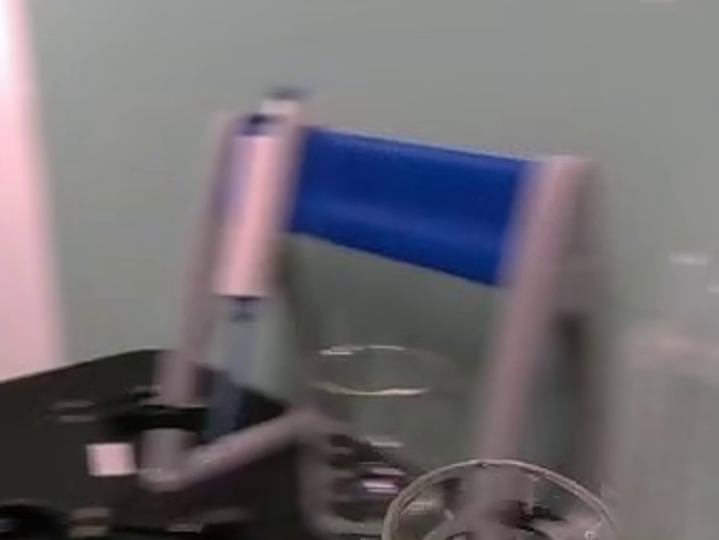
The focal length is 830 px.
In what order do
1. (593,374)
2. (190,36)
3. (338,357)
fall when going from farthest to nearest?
(190,36) → (338,357) → (593,374)

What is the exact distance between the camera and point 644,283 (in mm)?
486

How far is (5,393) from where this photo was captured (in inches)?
30.39

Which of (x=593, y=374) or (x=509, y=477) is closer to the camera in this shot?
(x=509, y=477)

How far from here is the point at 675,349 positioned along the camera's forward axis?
0.409 meters

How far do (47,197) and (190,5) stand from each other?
40.2 centimetres

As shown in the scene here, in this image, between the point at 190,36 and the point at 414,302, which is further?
the point at 190,36

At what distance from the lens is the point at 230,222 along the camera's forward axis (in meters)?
0.559

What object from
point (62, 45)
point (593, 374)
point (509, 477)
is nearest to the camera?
point (509, 477)

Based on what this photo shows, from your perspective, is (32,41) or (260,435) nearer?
(260,435)

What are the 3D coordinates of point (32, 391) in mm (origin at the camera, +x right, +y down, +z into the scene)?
(-290, 110, 777)

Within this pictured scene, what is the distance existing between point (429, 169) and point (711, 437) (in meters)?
0.225

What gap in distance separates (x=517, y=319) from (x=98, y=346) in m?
0.747

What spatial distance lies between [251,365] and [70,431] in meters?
0.386

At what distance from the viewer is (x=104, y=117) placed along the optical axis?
927 mm

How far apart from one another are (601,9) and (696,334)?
19.9 cm

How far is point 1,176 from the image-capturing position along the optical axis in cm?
103.8

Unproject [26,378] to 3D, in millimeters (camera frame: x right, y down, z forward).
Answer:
(-307, 103, 806)

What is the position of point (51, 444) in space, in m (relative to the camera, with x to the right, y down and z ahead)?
(-0.143, 0.082, 0.404)

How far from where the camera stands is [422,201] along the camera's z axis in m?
0.475

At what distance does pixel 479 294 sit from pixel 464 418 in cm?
9.9

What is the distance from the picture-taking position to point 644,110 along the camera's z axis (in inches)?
18.36

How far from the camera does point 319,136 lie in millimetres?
541
